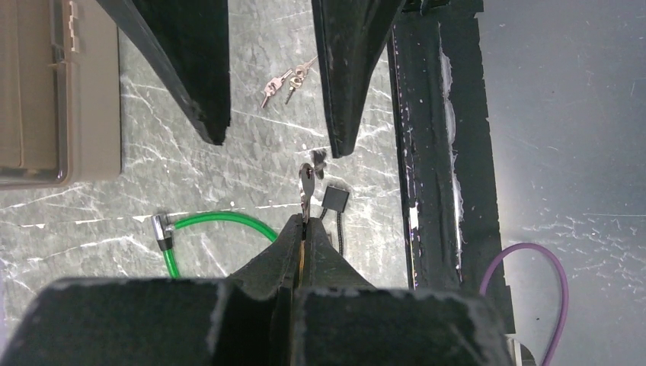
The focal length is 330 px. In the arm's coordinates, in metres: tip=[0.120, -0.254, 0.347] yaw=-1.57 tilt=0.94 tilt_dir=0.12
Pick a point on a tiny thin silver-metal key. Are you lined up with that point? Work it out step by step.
Tiny thin silver-metal key: pixel (274, 84)
Where the gripper would land if lowered vertically: (356, 208)
Offset right in the image ≈ -0.124 m
Offset up in the image ≈ 0.186 m
Image right, in the arm's axes = (cos(yaw), sin(yaw)) = (cos(-1.57), sin(-1.57)) = (0.001, -1.000)
Image up, in the arm's axes = (-sin(yaw), cos(yaw)) = (1.000, 0.001)
Move = offset right × image right + offset up × image up = -0.124 × (0.001, -1.000) + 0.186 × (1.000, 0.001) = (0.186, 0.124) m
Goal = tip + move = (0.120, -0.254) + (0.186, 0.124) = (0.306, -0.130) m
Distance to move = √(0.186² + 0.124²) = 0.224 m
Lined up (within 0.02 m)? 0.224 ≥ 0.02, so no
